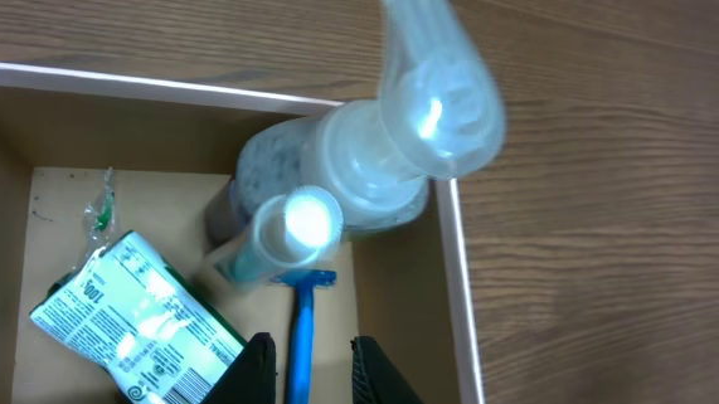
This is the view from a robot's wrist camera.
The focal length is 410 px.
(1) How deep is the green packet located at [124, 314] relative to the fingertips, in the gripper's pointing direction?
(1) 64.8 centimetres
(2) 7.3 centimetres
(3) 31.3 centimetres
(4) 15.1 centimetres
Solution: (2) 7.3 centimetres
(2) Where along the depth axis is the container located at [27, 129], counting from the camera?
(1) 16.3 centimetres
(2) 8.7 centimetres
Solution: (1) 16.3 centimetres
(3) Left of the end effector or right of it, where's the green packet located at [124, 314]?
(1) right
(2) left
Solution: (2) left
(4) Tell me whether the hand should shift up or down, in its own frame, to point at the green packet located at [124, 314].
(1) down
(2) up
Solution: (1) down
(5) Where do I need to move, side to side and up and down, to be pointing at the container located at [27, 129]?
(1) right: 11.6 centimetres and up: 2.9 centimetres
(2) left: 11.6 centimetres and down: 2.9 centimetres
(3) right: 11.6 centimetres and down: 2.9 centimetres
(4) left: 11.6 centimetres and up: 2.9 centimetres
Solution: (4) left: 11.6 centimetres and up: 2.9 centimetres
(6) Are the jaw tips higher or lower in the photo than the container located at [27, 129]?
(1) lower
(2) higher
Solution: (1) lower
